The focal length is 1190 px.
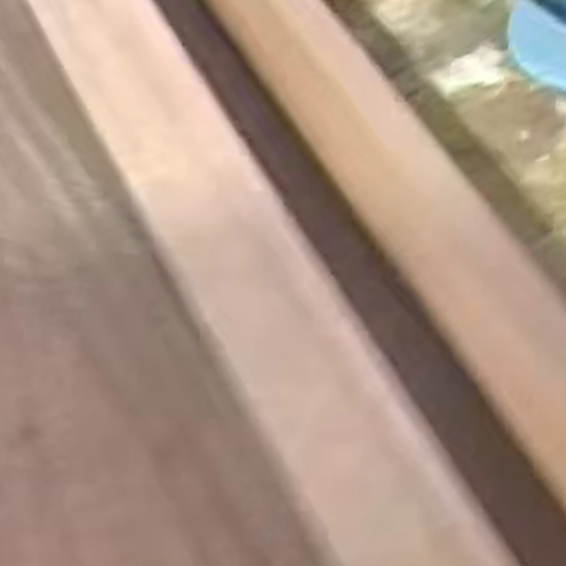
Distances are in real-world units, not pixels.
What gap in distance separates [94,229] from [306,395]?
10.7 centimetres

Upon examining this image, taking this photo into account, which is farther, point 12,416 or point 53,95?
point 53,95

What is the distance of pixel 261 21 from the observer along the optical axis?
0.550 m

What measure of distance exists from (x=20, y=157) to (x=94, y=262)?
0.190 ft

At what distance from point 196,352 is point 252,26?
21.1 cm

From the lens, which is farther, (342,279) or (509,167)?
(509,167)

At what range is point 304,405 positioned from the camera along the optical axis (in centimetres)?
38.3

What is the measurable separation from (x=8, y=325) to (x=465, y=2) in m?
0.298

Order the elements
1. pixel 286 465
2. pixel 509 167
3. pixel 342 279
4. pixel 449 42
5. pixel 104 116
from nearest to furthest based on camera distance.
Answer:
1. pixel 286 465
2. pixel 342 279
3. pixel 104 116
4. pixel 509 167
5. pixel 449 42

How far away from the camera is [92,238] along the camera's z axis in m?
0.436

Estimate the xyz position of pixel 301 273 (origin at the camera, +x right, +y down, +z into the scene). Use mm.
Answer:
(7, -3, 414)

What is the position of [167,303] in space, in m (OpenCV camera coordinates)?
(-0.039, 0.007, 0.414)

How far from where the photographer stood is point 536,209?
0.504 m

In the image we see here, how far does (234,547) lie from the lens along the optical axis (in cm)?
35.5

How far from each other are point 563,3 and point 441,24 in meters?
0.060

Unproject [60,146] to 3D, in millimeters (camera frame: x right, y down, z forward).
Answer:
(-82, -50, 460)

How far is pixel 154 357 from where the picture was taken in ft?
1.309

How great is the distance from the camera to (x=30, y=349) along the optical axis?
404 mm

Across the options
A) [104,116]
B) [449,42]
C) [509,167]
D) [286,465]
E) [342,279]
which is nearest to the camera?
[286,465]

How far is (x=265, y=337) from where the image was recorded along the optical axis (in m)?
0.399

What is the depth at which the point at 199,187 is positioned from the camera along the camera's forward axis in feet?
1.440

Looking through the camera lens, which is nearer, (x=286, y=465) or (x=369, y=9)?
(x=286, y=465)

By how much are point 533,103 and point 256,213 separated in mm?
180
